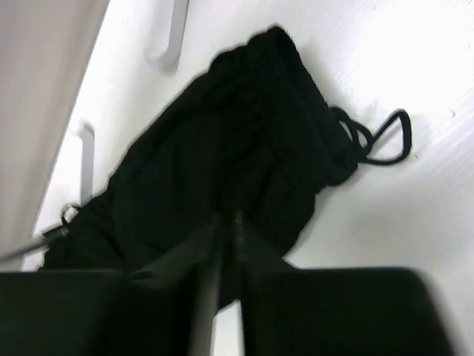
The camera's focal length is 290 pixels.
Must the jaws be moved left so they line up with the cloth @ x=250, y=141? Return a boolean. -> False
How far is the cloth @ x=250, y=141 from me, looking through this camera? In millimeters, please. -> 244 millimetres
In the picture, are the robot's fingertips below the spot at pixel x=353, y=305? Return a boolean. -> False
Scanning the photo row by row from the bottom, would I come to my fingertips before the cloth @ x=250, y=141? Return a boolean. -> True
